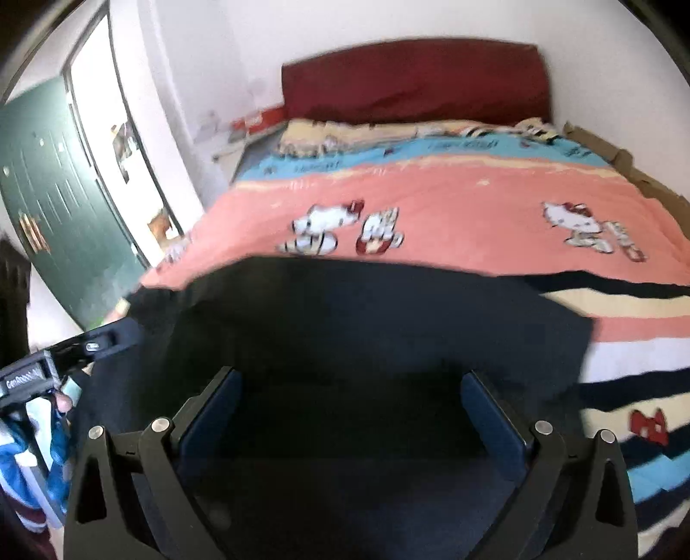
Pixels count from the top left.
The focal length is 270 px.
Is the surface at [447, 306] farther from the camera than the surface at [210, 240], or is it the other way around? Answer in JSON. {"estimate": "surface at [210, 240]"}
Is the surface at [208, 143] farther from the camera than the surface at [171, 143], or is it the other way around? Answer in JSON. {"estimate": "surface at [208, 143]"}
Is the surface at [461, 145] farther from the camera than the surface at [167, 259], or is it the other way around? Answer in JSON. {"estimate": "surface at [461, 145]"}
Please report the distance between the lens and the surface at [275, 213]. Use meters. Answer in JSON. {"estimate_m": 0.622}
